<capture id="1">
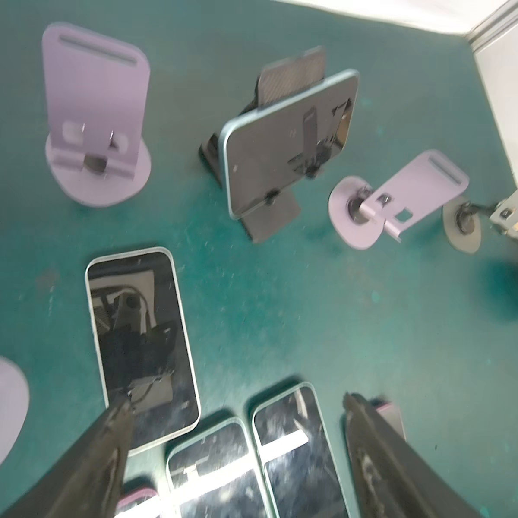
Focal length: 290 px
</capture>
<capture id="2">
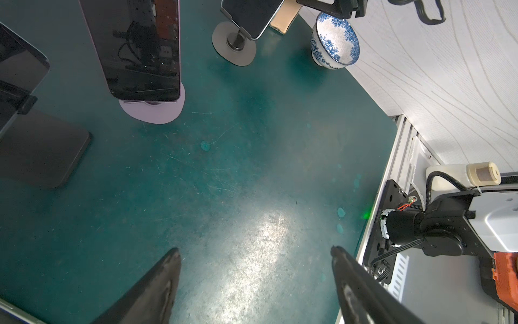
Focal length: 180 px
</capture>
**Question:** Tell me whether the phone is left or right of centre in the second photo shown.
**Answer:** left

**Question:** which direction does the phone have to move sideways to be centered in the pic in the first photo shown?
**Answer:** right

